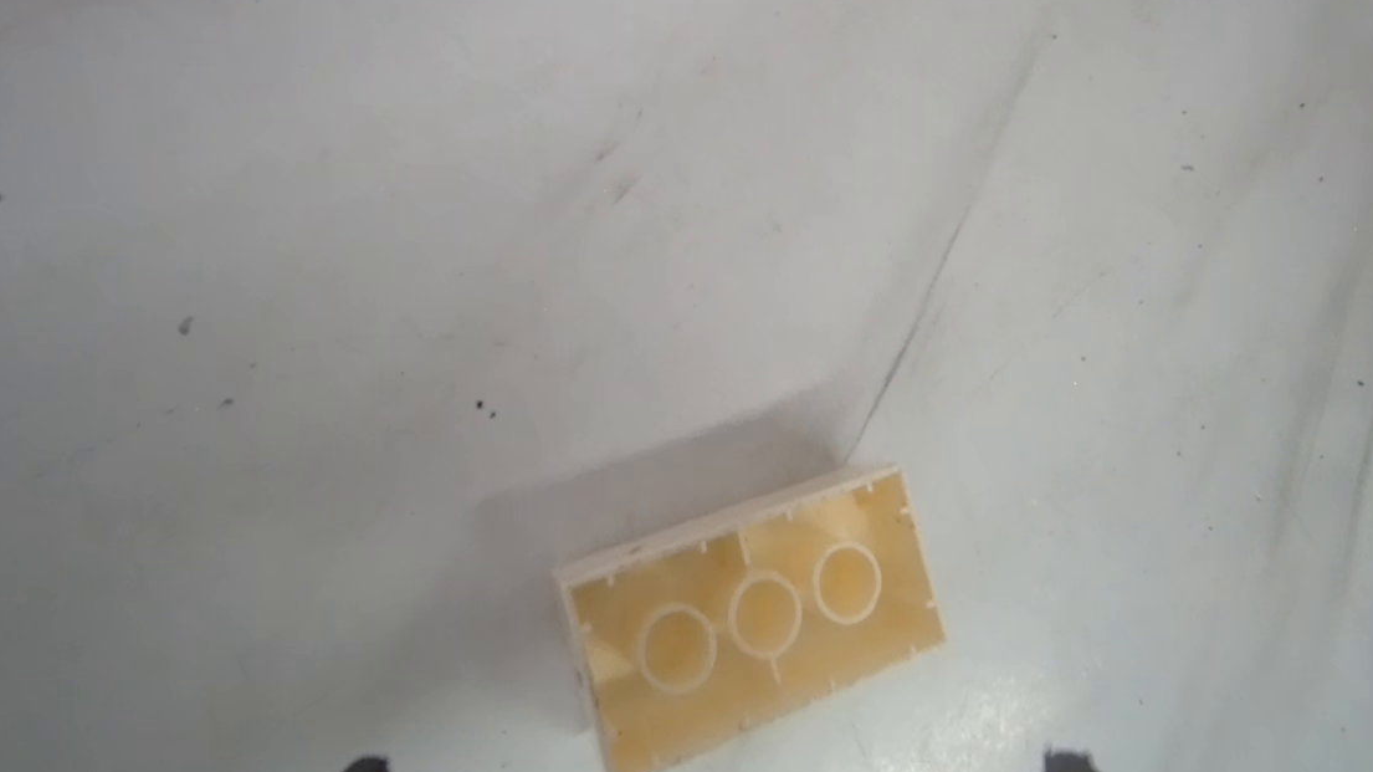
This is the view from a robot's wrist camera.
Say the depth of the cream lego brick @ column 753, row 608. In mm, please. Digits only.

140

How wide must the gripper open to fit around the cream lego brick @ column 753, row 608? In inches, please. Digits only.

1.3

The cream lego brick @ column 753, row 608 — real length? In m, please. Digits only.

0.062

